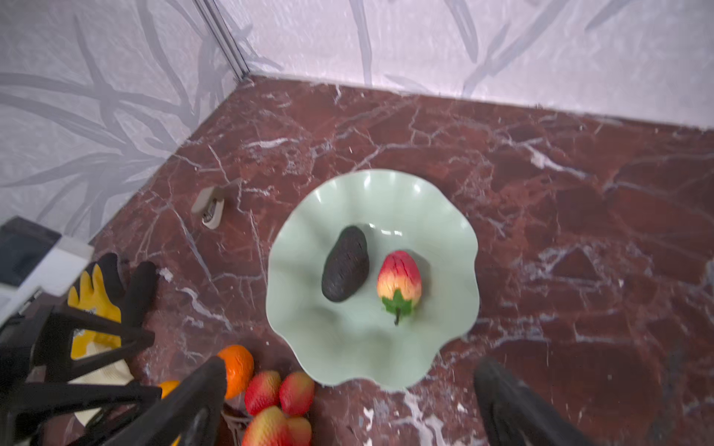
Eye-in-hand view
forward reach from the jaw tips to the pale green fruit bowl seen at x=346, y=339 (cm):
13
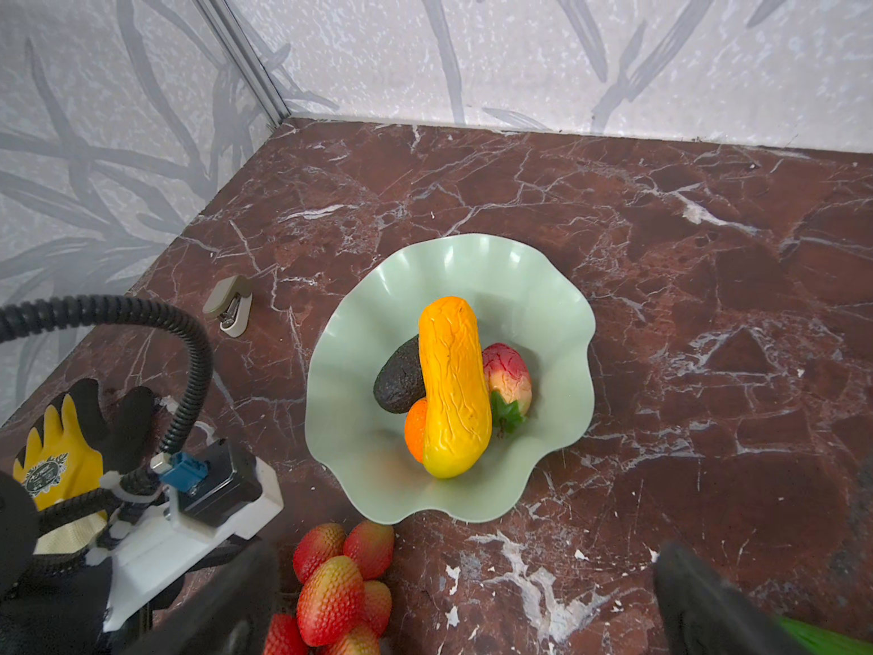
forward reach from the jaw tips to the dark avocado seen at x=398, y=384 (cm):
20
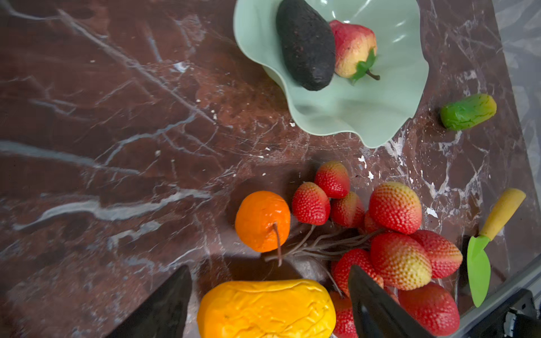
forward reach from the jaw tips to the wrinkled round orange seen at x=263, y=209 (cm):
6
